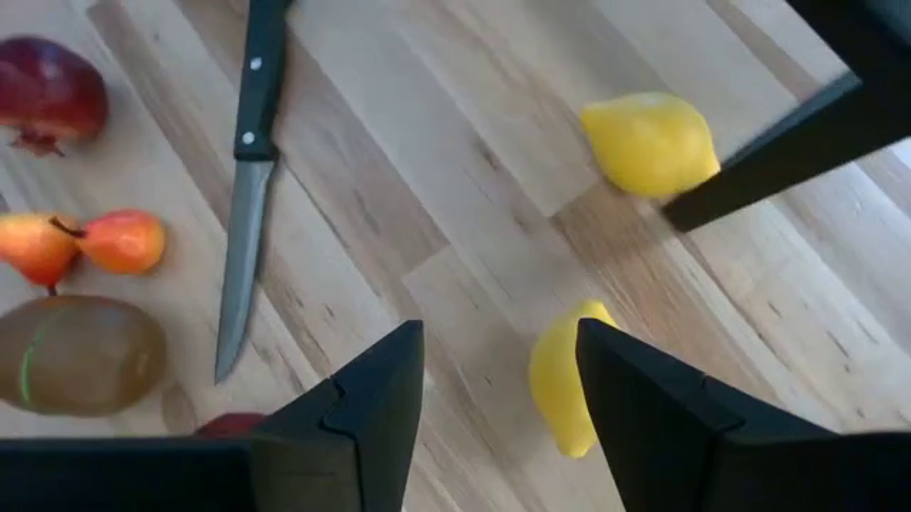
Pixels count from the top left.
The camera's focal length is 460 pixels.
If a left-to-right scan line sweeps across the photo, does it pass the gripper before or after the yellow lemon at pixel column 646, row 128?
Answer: before
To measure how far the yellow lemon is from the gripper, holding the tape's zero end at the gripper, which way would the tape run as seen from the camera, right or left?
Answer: right
